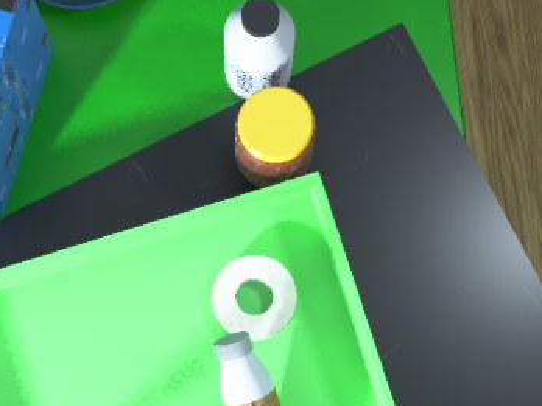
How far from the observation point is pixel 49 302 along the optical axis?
1483mm

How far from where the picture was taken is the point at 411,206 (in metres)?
1.506

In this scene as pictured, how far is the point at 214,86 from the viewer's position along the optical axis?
4.995ft

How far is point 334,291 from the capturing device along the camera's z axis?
148.9 cm

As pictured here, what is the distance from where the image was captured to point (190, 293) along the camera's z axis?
1.487 meters

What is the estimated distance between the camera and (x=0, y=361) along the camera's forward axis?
4.834 feet

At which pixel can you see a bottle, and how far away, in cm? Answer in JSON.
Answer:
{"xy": [259, 45], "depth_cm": 138.2}

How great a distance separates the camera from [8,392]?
1.469m
